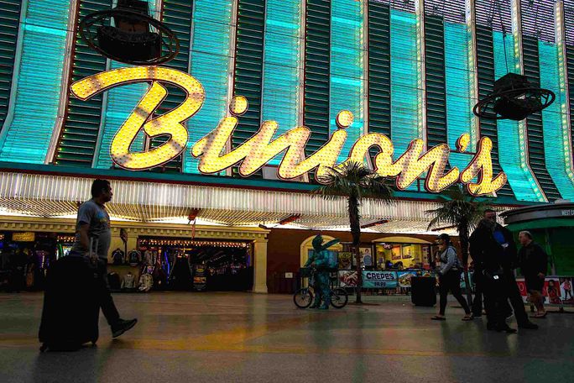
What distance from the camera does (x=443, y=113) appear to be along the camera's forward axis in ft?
92.0

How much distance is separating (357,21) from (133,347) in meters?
26.0

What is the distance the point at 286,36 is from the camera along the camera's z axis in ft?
85.9

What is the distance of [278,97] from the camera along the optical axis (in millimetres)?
25375

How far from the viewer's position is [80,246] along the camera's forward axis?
5344 millimetres

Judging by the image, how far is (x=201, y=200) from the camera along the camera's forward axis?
688 inches

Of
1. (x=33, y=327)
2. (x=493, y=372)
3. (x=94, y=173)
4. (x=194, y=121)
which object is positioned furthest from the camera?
(x=194, y=121)

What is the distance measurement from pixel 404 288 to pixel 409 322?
14544 millimetres

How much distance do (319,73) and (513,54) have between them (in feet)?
45.2

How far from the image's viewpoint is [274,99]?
2533 cm

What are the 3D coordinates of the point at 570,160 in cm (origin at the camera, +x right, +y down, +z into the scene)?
(1754, -195, 2906)

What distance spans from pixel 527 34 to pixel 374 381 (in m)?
33.3

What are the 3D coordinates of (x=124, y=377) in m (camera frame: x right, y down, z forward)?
(-1.27, 1.45, 3.67)

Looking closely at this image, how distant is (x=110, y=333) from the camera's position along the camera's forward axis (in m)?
6.48

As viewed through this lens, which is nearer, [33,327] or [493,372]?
[493,372]

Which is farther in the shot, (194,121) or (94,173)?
(194,121)

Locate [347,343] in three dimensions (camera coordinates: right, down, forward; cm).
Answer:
(73, 186, 573)

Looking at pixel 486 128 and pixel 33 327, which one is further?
pixel 486 128

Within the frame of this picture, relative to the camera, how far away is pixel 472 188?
21.1 m

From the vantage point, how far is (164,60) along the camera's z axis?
15.4m

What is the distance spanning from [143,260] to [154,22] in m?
12.6

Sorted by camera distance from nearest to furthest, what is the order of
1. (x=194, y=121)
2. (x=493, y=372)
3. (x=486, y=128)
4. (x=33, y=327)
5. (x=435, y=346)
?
(x=493, y=372) → (x=435, y=346) → (x=33, y=327) → (x=194, y=121) → (x=486, y=128)

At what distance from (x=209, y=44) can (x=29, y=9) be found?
28.5 ft
